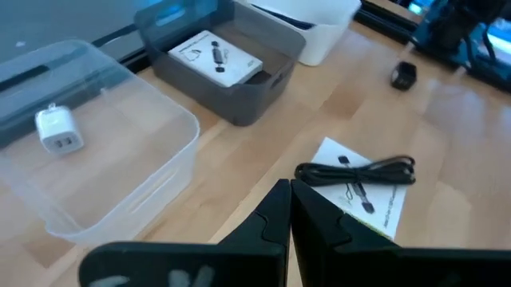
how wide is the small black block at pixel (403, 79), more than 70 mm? no
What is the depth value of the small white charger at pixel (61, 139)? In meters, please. ~0.265 m
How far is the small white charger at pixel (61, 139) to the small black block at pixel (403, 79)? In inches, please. ~19.4 in
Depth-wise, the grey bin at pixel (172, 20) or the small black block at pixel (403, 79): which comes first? the grey bin
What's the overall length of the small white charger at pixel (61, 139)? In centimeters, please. ~5.1 cm
